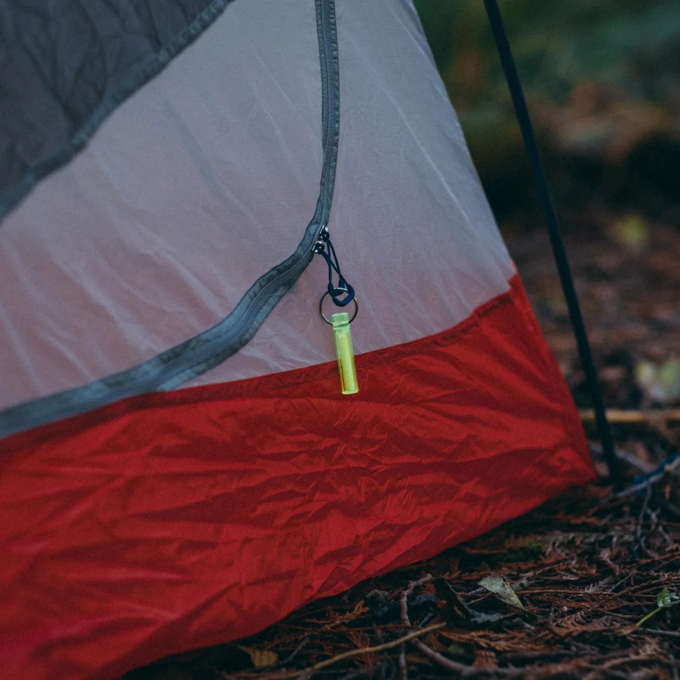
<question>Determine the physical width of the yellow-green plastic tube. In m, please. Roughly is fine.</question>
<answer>0.01m</answer>
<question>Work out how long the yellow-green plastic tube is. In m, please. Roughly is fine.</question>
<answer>0.05m</answer>
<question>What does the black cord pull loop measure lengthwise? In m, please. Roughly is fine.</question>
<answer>0.05m</answer>
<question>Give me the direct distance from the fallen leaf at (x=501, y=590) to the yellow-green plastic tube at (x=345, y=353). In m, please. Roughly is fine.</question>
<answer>0.18m</answer>
